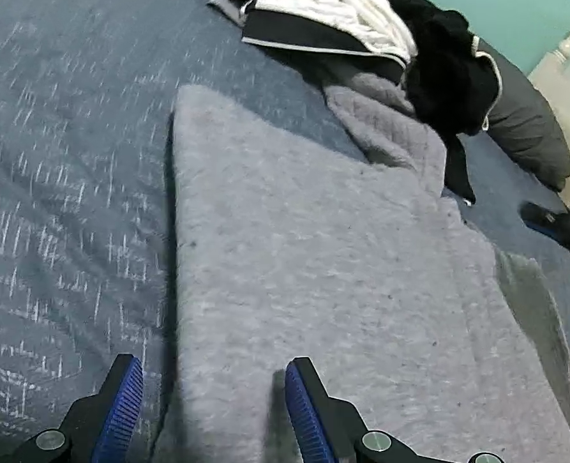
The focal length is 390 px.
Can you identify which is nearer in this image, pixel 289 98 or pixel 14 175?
pixel 14 175

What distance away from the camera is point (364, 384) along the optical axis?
0.544ft

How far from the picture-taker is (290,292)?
0.166 meters

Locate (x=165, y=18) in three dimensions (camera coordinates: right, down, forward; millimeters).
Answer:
(-107, -211, 328)

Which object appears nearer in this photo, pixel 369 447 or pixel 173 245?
pixel 369 447

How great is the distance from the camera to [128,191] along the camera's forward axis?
171 mm

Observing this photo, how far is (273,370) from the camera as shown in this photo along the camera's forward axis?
134 millimetres

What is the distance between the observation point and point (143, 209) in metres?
0.169

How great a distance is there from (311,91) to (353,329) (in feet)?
0.934

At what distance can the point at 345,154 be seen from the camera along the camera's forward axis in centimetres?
34.0

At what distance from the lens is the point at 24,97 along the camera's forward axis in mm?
168

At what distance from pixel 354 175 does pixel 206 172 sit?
5.28 inches

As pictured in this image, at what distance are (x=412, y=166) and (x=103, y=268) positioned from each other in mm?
314

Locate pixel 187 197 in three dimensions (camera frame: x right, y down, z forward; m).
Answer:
(-0.041, -0.015, 0.163)

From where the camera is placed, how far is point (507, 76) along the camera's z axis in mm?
863

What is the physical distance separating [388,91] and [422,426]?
34.2 cm

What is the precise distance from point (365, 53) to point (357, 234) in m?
0.253

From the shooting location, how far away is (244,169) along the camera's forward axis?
0.652 feet

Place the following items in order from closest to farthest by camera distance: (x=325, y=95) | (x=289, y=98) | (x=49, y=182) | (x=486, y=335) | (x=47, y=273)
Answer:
(x=47, y=273), (x=49, y=182), (x=486, y=335), (x=289, y=98), (x=325, y=95)

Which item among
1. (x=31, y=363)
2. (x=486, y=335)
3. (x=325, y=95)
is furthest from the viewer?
(x=325, y=95)

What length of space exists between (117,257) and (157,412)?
0.064 meters

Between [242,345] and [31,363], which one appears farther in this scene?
[242,345]

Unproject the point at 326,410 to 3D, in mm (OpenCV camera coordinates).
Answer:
(12, 46, 93)
